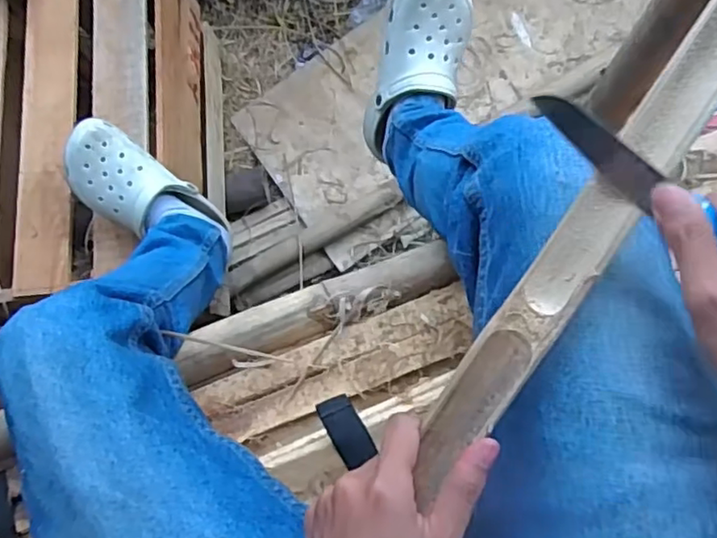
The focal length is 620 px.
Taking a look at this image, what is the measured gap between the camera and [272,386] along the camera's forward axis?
1.759 feet

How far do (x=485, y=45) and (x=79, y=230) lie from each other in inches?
34.41

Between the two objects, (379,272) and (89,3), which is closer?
(379,272)

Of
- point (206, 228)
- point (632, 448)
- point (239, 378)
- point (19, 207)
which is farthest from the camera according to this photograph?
point (19, 207)

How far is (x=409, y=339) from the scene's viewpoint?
21.03 inches

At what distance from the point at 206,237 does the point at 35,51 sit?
1.596 ft

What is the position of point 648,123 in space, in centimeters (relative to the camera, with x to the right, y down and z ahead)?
(14.6, -7.6, 33.4)

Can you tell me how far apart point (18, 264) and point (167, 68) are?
376 mm

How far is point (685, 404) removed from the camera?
34.6 cm

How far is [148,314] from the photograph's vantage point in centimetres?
44.8

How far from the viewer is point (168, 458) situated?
38.0 cm

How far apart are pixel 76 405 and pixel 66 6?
31.30 inches

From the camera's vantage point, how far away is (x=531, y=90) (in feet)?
4.16

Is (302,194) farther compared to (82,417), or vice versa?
(302,194)

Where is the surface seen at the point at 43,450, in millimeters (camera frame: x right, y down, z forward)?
(-193, 110, 365)

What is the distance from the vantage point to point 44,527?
14.34 inches

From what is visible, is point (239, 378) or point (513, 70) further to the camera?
point (513, 70)

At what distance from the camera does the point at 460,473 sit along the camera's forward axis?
0.33 meters

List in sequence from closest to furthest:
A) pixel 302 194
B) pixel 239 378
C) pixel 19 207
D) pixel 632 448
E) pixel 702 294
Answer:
pixel 702 294 < pixel 632 448 < pixel 239 378 < pixel 19 207 < pixel 302 194

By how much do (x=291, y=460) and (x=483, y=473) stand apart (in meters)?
0.16

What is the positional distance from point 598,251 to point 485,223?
0.09 m

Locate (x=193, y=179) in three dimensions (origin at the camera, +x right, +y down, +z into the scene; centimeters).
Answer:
(-29.2, -15.8, 105.3)

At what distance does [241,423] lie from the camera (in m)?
0.53
